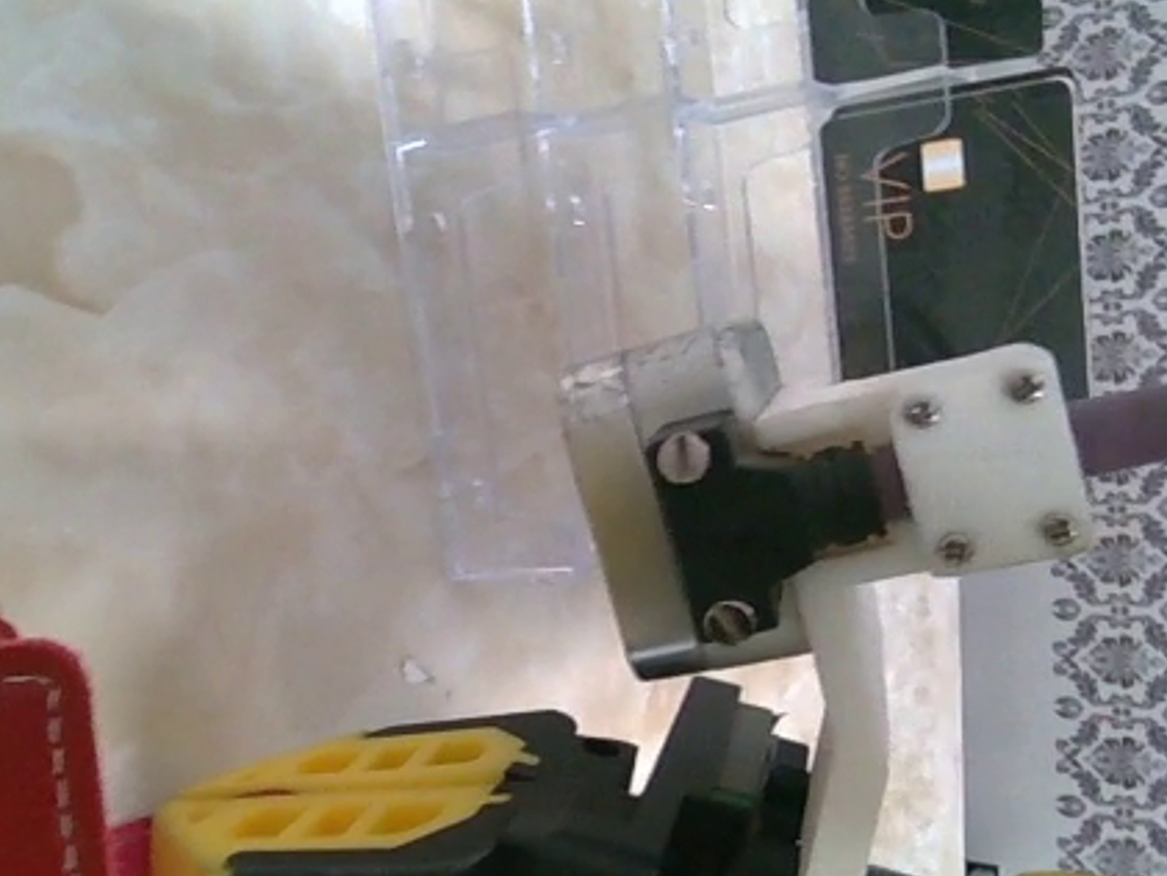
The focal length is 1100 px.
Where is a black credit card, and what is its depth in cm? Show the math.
Position in the image: (952, 195)
Edge pixels: (832, 247), (1078, 234)
Apparent span = sqrt((1078 - 832)^2 + (247 - 234)^2) = 246 px
Real span ≈ 5.4 cm
Distance from the camera = focal length * real span / apparent span = 1100 * 5.4 / 246 = 24.1 cm
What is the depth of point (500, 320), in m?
0.270
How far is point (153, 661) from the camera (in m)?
0.189
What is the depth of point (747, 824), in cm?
14.9
